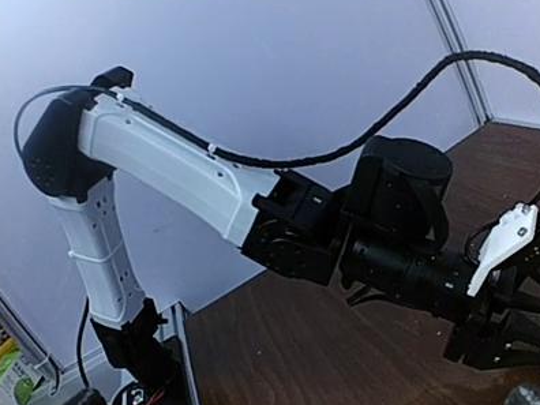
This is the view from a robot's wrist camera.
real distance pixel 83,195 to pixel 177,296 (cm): 42.8
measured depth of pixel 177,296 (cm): 83.6
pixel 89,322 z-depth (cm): 80.1
